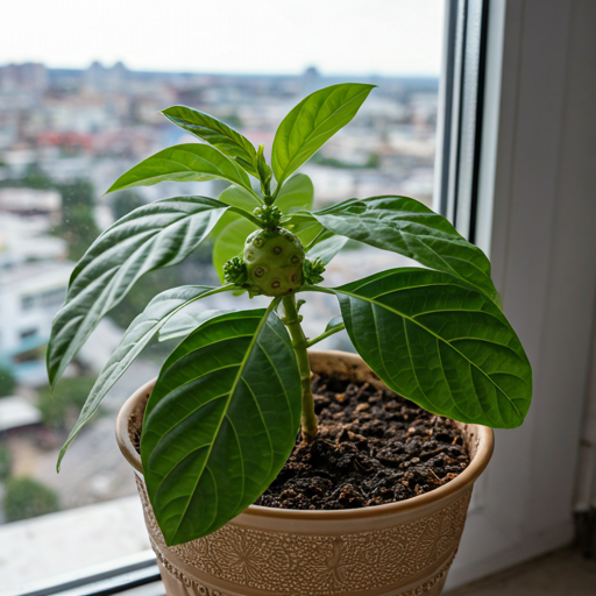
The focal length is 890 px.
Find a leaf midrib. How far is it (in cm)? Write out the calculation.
Pixel: (225, 412)
Endpoints: (176, 533), (274, 300)
Span in pixels = sqrt((274 - 176)**2 + (533 - 300)**2) = 253 px
Physical span ~ 14.6 cm
Depth = focal length * physical span / span in pixels = 890 * 14.6 / 253 = 51.4 cm
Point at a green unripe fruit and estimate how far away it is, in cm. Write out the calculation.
Pixel: (274, 261)
Endpoints: (263, 229), (284, 293)
Span in pixels = sqrt((284 - 263)**2 + (293 - 229)**2) = 67 px
Physical span ~ 4.1 cm
Depth = focal length * physical span / span in pixels = 890 * 4.1 / 67 = 54.5 cm
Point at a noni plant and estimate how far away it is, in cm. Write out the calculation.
Pixel: (264, 349)
Endpoints: (48, 349), (491, 283)
Span in pixels = sqrt((491 - 48)**2 + (349 - 283)**2) = 448 px
Physical span ~ 26.7 cm
Depth = focal length * physical span / span in pixels = 890 * 26.7 / 448 = 53.0 cm
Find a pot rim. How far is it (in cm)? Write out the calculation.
Pixel: (326, 515)
Endpoints: (116, 438), (473, 483)
Span in pixels = sqrt((473 - 116)**2 + (483 - 438)**2) = 360 px
Physical span ~ 22.3 cm
Depth = focal length * physical span / span in pixels = 890 * 22.3 / 360 = 55.1 cm
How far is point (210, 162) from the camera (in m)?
0.56
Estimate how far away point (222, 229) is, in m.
0.67
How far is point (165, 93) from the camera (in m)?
0.78
